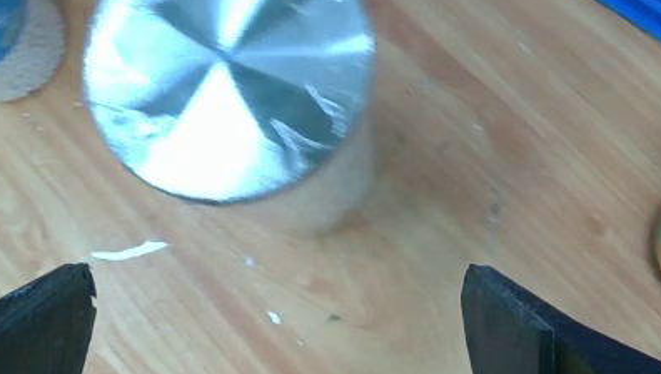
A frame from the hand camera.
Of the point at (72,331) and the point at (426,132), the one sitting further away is the point at (426,132).
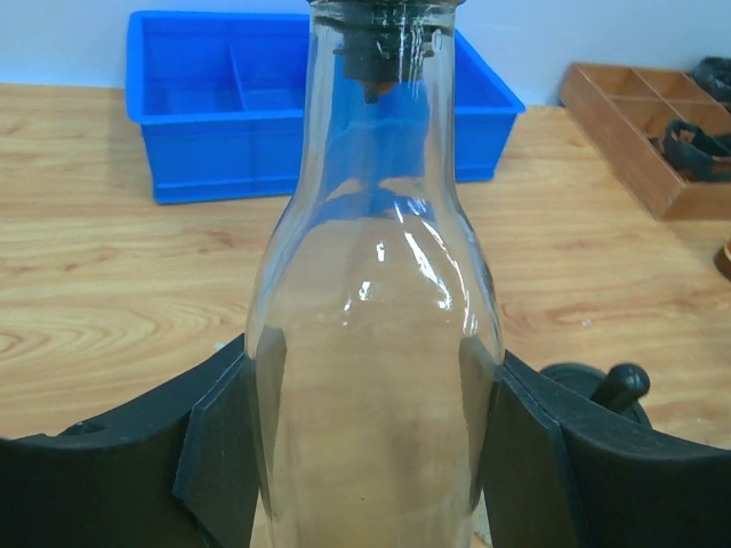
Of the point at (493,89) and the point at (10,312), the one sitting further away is the point at (493,89).
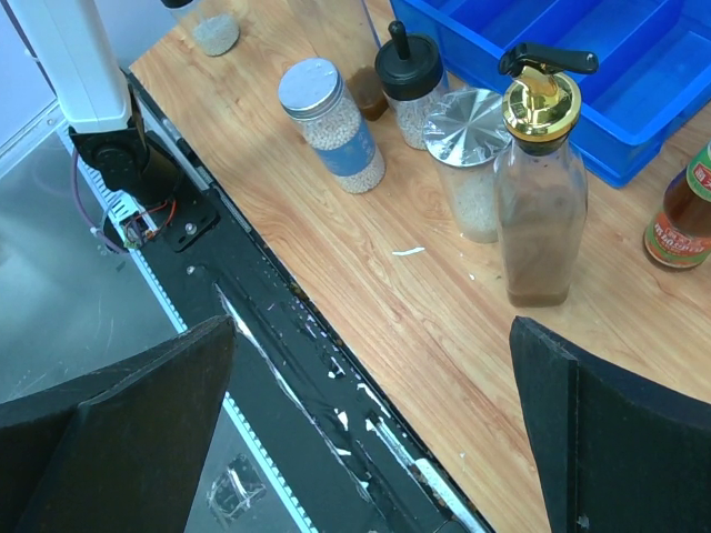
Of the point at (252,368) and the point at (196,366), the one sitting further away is the point at (252,368).
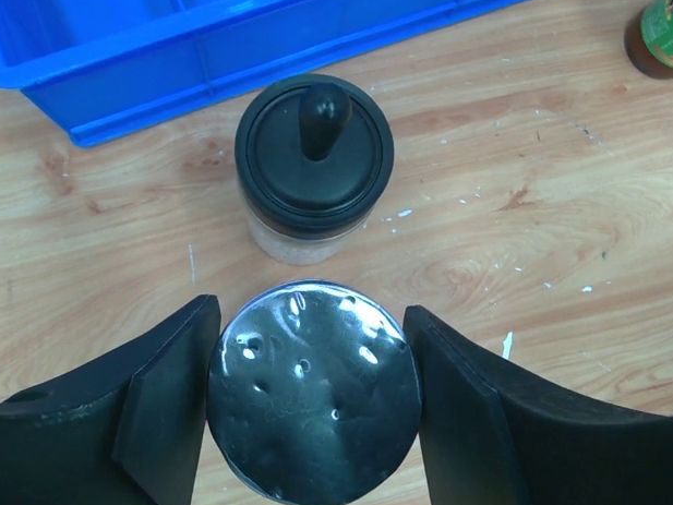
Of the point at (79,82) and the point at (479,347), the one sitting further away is the point at (79,82).
